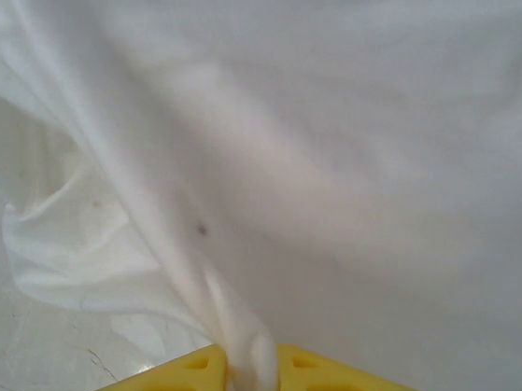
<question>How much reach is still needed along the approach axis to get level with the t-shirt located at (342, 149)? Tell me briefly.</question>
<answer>The t-shirt located at (342, 149): 4.0 inches.</answer>
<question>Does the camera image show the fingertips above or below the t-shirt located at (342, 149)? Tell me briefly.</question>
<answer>In the camera image, the fingertips are below the t-shirt located at (342, 149).</answer>
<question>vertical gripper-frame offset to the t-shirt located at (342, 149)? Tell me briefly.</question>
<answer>Roughly 1.1 inches up.</answer>
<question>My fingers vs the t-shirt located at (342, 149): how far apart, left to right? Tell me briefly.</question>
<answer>1.7 inches to the right, approximately.</answer>
